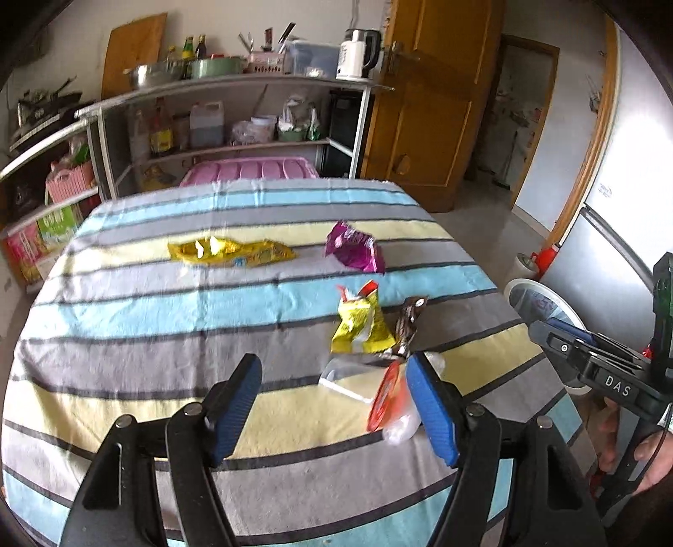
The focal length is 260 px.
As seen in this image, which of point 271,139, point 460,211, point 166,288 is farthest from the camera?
point 460,211

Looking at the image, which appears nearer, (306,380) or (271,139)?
(306,380)

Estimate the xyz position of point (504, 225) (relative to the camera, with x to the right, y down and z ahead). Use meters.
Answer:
(1.412, -0.525, 1.751)

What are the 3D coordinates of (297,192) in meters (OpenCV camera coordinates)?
(-0.054, -0.148, 0.377)

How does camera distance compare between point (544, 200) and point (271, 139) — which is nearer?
point (271, 139)

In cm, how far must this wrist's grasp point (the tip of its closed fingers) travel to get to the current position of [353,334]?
6.4

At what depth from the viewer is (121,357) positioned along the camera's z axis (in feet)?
0.494

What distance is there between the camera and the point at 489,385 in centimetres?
18.0

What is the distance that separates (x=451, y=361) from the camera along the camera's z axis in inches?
7.70

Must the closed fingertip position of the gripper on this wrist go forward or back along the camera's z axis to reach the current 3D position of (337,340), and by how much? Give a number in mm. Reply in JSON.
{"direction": "forward", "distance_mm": 59}

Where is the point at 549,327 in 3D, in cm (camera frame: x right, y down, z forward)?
(16.5, 2.9, 14.3)

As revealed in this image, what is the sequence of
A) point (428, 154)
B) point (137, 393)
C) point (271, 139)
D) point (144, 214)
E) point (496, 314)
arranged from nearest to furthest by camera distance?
1. point (137, 393)
2. point (496, 314)
3. point (144, 214)
4. point (271, 139)
5. point (428, 154)

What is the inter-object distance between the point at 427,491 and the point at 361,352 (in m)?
0.116

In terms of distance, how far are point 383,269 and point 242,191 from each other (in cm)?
25.6

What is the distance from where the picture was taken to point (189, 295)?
0.208 metres

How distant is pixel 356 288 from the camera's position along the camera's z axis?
24.4 cm

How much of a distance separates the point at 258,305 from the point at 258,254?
2.10 inches

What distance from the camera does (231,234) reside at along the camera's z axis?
28.0 centimetres

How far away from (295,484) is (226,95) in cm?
137.0

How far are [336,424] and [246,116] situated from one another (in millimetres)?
1341

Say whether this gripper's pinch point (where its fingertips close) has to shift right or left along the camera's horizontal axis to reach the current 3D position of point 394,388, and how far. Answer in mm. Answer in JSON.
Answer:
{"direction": "right", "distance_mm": 40}

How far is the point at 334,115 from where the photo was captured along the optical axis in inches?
43.14

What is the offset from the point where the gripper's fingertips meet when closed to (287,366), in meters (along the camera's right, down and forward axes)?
(-0.032, 0.020, 0.047)

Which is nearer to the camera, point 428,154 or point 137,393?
point 137,393

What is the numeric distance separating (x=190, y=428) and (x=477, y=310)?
0.881 feet

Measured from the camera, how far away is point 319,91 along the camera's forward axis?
3.458 feet

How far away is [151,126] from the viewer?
0.719 m
